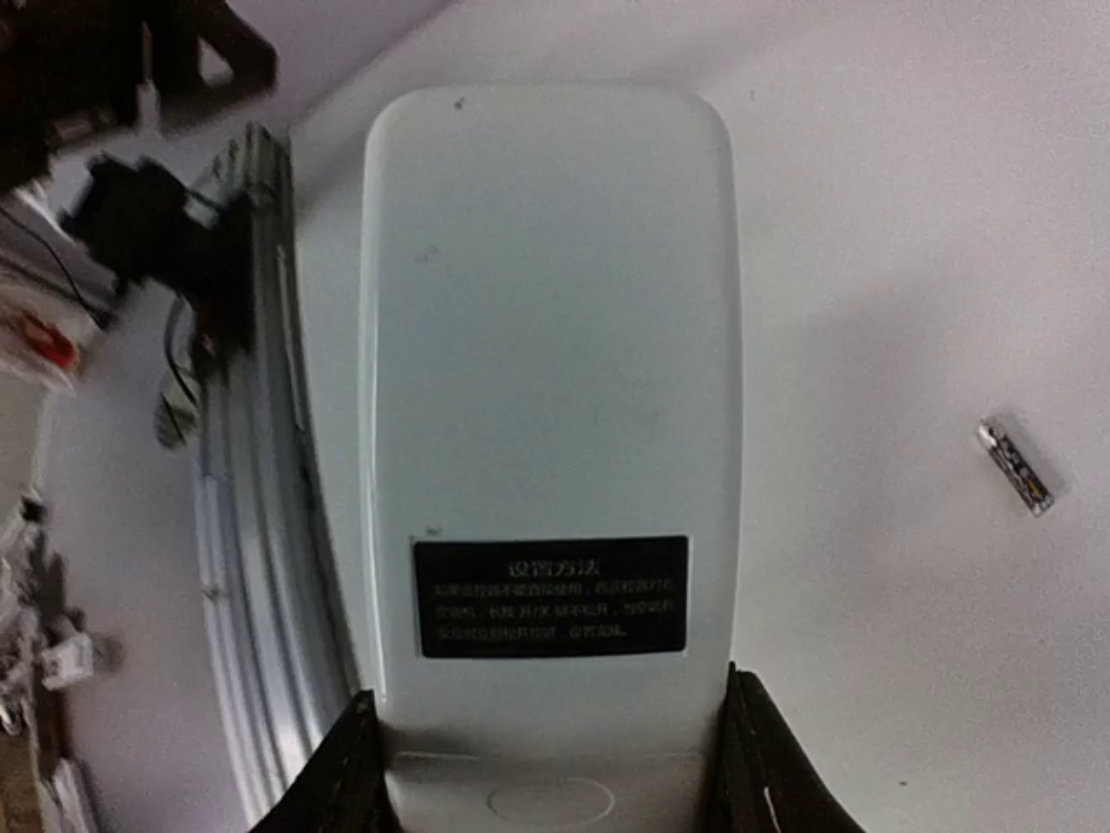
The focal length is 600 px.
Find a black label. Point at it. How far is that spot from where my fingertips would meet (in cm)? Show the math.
Where the fingertips would meet: at (538, 721), depth ≈ 9.3 cm
Black label: at (554, 597), depth ≈ 7.7 cm
Forward = object depth − fingertip depth = 7.7 − 9.3 = -1.6 cm
Right of the fingertips ≈ 0.2 cm
Down from the fingertips ≈ -2.8 cm
Distance = √(forward² + right² + down²) = √((-1.6)² + 0.2² + (-2.8)²) = 3.2 cm
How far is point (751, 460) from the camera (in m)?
0.231
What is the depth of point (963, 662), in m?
0.167
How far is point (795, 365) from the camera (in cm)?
23.4
